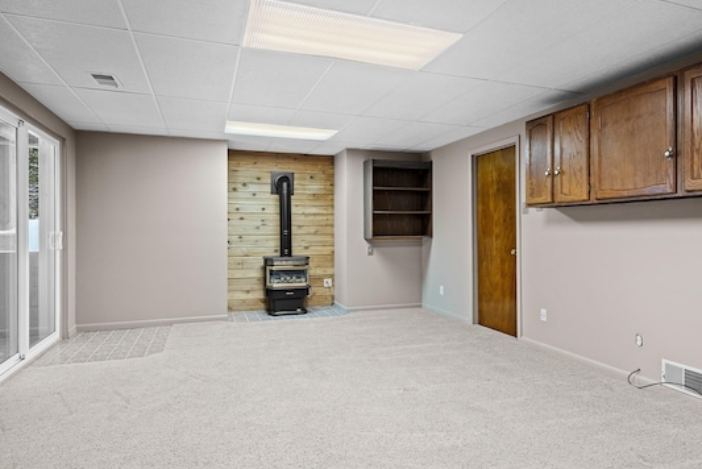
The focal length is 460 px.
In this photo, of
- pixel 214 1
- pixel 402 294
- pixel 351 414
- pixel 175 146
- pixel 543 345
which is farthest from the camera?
pixel 402 294

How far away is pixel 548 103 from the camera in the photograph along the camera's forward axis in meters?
4.23

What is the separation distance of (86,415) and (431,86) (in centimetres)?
345

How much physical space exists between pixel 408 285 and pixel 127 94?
4.53 meters

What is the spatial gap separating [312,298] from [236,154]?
2.44 metres

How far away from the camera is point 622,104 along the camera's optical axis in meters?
3.29

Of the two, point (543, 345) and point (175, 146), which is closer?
point (543, 345)

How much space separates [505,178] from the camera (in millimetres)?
5183

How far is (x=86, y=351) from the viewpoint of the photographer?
453 centimetres

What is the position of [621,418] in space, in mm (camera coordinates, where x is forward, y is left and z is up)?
(2793, -1670, -1137)

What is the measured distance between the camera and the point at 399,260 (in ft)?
22.6

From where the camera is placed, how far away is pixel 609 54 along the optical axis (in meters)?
3.11

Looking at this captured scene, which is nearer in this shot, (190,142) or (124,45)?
(124,45)

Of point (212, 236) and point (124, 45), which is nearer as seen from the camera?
point (124, 45)

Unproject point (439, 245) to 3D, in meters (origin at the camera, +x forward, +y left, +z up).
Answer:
(6.45, -1.25, -0.16)

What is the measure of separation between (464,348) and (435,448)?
2.23m

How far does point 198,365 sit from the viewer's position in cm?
398

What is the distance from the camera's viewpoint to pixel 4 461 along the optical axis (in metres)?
2.32

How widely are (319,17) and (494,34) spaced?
3.52 feet

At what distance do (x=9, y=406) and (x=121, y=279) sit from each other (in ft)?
8.63

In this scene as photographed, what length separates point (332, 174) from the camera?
284 inches

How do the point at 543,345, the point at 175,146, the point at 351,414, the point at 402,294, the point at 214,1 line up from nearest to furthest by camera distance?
1. the point at 214,1
2. the point at 351,414
3. the point at 543,345
4. the point at 175,146
5. the point at 402,294

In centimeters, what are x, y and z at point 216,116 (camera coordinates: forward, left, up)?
(475, 140, 122)
